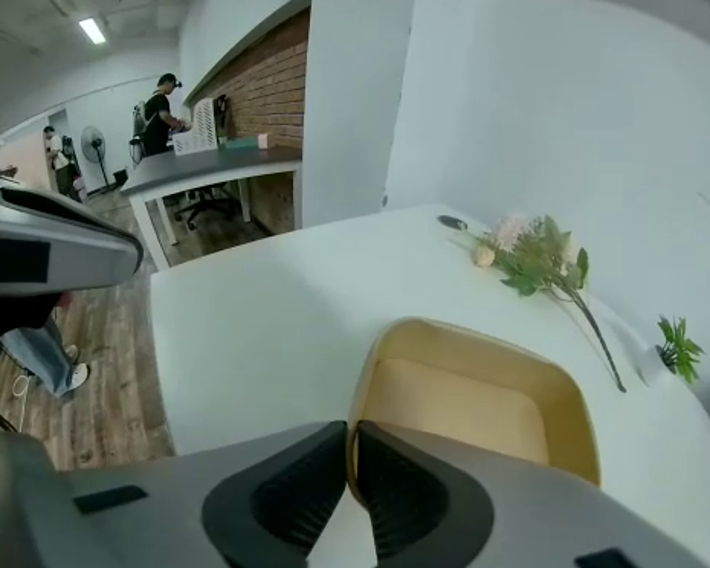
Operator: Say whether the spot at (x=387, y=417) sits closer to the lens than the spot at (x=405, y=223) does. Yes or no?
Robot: Yes.
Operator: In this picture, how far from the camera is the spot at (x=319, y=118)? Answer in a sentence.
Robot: The camera is 0.607 meters from the spot at (x=319, y=118).
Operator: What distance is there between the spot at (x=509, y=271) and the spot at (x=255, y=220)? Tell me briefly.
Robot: approx 2.138 meters
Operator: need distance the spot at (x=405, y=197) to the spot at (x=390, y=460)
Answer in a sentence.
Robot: That's roughly 0.581 meters.
